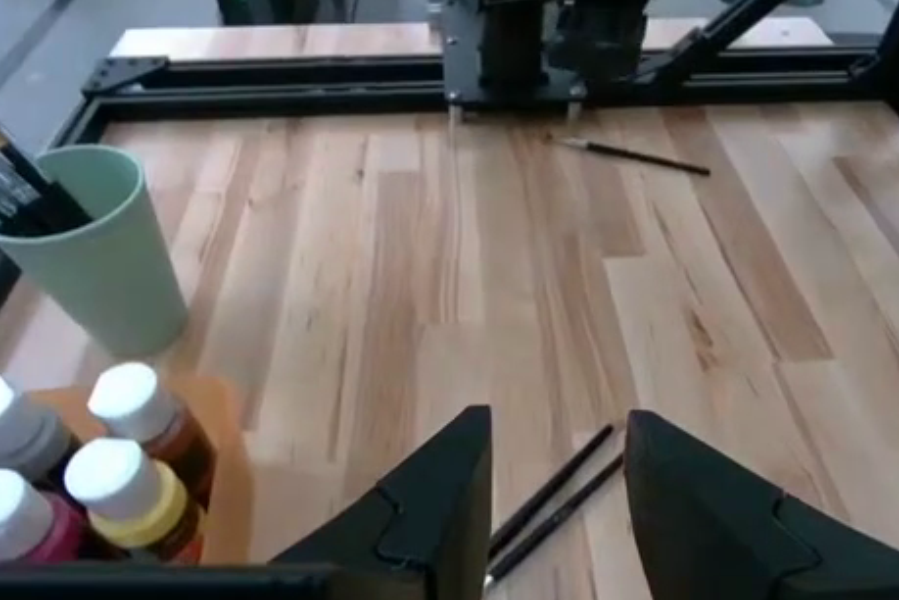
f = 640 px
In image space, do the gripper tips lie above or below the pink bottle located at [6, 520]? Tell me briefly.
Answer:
In the image, the gripper tips are above the pink bottle located at [6, 520].
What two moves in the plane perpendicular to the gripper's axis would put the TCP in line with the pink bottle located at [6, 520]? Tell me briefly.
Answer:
You'd move 18.5 cm left and 7.9 cm down.
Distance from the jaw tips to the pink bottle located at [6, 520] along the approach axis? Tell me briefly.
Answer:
8.8 cm from the fingertips.
